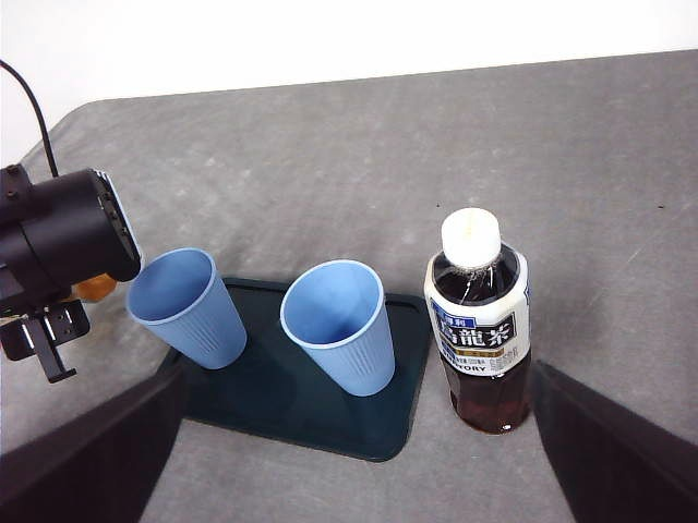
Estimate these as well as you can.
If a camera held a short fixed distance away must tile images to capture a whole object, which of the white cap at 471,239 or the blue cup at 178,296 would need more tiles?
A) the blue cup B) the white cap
A)
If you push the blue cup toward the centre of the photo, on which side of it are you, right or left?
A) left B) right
A)
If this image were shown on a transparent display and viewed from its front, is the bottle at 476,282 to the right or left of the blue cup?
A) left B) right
B)
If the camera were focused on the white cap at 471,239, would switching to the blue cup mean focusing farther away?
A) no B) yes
B)
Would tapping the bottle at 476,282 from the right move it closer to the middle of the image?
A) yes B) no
A)
